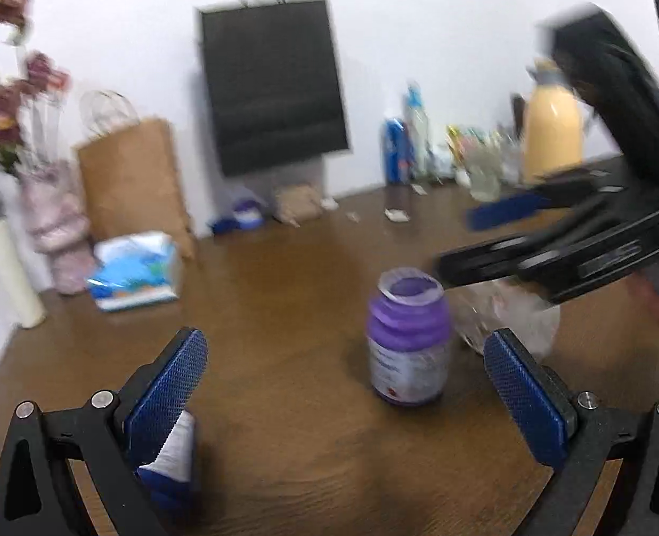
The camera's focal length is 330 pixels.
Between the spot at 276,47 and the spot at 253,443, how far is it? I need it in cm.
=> 58.4 centimetres
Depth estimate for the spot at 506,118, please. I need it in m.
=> 1.001 metres
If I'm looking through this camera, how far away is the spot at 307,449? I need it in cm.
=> 22.3 centimetres
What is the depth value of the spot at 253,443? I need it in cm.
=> 23.0 centimetres
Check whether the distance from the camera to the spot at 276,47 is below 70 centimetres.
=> Yep
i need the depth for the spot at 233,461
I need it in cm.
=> 21.5 centimetres
